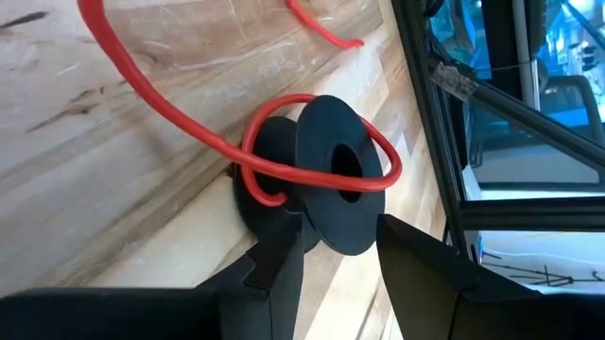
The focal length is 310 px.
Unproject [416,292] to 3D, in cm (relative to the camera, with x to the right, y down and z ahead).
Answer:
(2.6, 2.8, 7.2)

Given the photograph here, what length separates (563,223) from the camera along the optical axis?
428 millimetres

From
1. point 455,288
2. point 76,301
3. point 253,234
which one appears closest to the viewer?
point 76,301

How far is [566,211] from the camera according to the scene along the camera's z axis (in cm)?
42.5

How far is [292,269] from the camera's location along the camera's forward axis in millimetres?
79

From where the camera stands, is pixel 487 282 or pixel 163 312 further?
pixel 487 282

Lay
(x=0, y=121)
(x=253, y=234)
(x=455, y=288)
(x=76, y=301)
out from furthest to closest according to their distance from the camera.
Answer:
(x=253, y=234), (x=0, y=121), (x=455, y=288), (x=76, y=301)

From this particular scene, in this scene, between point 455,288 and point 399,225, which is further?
point 399,225

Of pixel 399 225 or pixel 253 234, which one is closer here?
pixel 399 225

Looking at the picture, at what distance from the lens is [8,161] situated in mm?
86

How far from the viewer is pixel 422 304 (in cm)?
7.0

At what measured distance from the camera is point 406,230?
3.39 inches

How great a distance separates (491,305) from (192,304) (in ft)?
0.14

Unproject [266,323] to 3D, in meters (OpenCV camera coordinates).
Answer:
(-0.007, 0.028, 0.056)

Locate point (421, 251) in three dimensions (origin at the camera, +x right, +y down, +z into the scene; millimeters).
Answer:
(28, 19, 73)

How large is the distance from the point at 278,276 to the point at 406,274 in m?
0.03

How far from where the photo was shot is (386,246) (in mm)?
92

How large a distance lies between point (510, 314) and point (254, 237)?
0.411 ft

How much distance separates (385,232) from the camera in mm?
92

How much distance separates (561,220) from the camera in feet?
1.41

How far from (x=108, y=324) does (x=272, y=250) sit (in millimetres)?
42

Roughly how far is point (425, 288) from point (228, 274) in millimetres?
43
